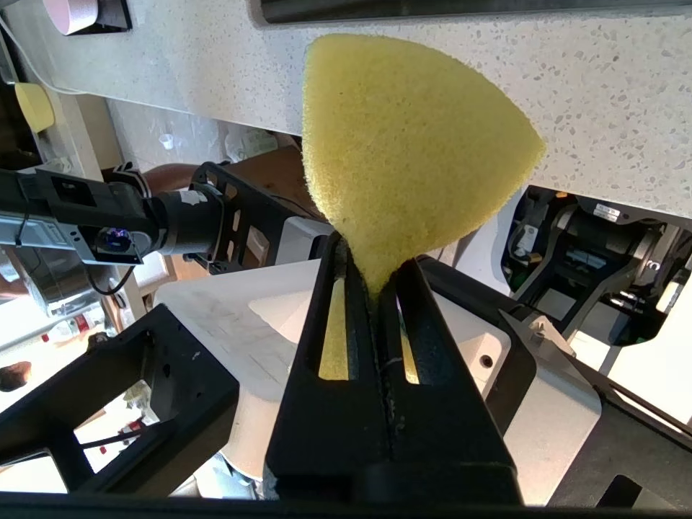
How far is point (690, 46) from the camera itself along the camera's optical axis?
8.86 inches

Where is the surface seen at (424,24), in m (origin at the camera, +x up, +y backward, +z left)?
(0.160, -0.316, -0.053)

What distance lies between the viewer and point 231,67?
19.35 inches

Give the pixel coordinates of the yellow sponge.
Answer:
[406, 137]

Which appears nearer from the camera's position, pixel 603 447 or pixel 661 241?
pixel 603 447

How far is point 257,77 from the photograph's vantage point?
0.47 meters

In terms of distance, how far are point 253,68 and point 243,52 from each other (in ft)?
0.07

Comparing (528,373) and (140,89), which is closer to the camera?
(528,373)

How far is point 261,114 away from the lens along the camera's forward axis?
1.592 feet

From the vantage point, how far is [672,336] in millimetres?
920

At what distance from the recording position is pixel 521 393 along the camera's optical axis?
0.39m

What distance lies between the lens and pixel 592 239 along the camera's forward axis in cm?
97.8

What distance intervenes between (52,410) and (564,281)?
0.94 m

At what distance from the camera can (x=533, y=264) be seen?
3.461ft

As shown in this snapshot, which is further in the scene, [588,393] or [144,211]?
[144,211]

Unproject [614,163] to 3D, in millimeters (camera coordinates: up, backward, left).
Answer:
(54, -266, -151)

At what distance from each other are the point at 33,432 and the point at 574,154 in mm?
354

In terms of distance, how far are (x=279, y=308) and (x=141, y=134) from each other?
10.076 ft
